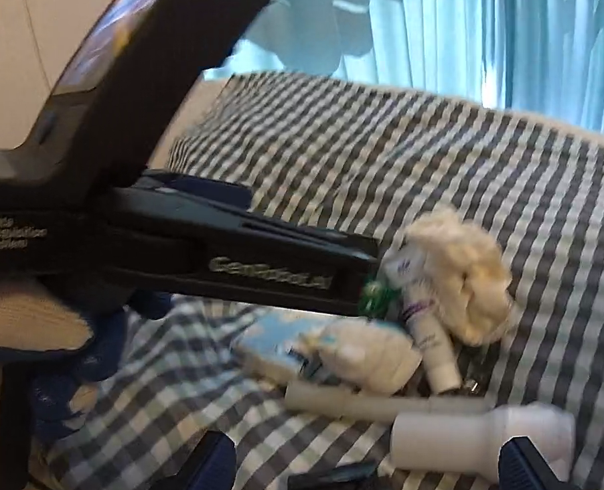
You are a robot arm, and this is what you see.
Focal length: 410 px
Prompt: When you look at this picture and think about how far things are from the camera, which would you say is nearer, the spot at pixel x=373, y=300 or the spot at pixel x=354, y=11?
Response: The spot at pixel x=373, y=300.

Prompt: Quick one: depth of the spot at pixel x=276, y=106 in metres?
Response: 0.499 m.

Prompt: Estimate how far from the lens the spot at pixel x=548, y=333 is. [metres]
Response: 0.212 m.

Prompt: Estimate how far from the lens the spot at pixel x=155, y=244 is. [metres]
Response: 0.095 m.

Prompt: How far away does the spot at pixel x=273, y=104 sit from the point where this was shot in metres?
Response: 0.504 m.

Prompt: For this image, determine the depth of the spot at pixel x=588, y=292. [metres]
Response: 0.212 m.

